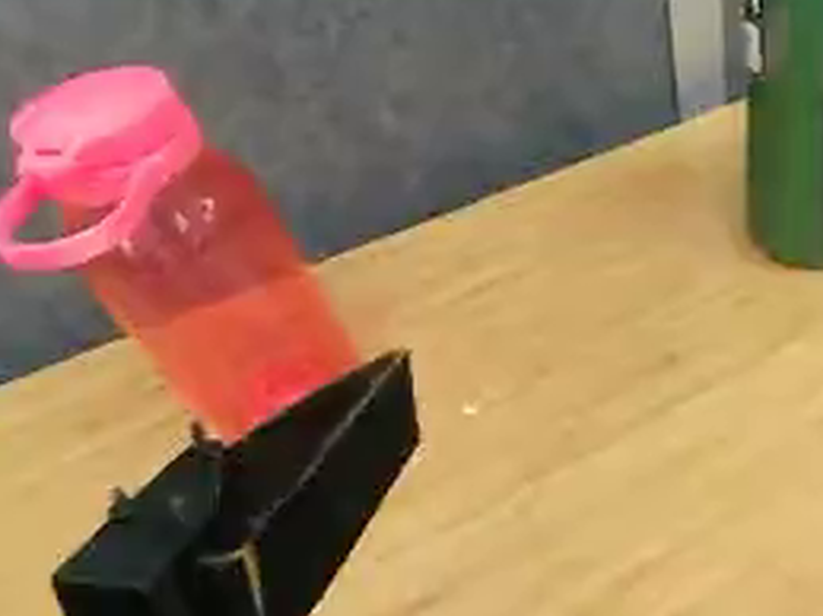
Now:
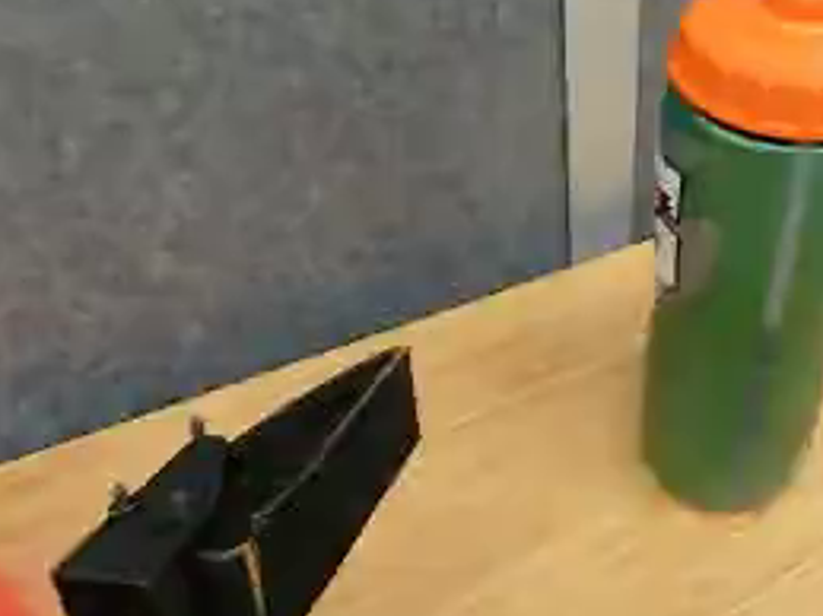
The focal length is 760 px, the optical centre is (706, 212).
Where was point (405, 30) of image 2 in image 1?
out of view
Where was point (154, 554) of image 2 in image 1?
on the gripper
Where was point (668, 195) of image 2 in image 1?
out of view
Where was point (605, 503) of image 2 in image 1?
[724, 269]
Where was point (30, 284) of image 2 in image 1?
[305, 139]
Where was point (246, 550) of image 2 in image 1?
on the gripper
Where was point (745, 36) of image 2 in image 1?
out of view
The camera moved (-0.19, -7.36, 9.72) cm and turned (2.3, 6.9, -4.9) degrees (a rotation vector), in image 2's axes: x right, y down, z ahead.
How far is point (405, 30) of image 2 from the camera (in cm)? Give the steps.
Match in image 1: out of view, so can't triangulate
Depth by eye ≈ 32.4 cm
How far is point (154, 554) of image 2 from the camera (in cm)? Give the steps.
Match in image 1: it moves with the camera, so can't triangulate
Depth by eye ≈ 10.4 cm
